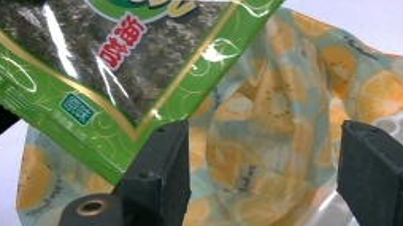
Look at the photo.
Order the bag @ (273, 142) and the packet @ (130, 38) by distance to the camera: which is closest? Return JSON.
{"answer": "packet"}
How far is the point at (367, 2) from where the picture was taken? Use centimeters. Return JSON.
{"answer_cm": 36.1}
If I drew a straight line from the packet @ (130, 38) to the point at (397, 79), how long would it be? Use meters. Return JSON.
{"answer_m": 0.190}
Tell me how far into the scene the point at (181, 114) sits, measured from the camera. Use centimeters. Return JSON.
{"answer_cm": 13.6}
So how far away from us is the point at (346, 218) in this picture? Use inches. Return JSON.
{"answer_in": 7.7}
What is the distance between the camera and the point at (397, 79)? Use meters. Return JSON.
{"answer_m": 0.232}
